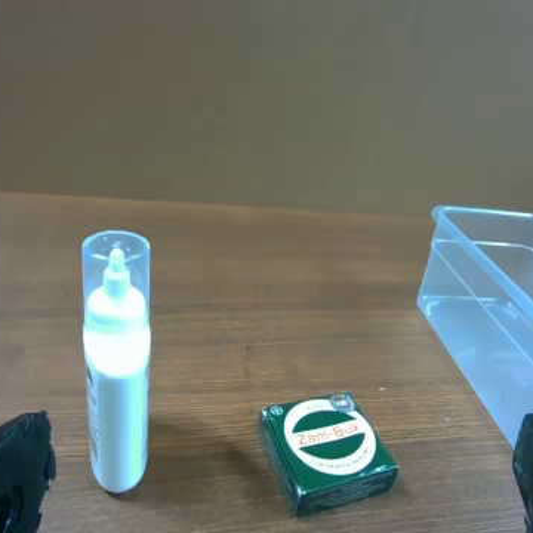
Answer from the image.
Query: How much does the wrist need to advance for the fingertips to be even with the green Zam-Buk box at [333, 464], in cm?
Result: 12.3 cm
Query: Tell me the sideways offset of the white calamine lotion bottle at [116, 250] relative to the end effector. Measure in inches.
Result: left by 2.9 in
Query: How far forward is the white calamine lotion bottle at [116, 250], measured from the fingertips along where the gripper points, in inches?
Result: 4.8 in
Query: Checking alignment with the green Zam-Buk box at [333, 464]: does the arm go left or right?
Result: right
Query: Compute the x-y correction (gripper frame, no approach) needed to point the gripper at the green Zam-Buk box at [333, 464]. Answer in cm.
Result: right by 2.7 cm, down by 14.6 cm
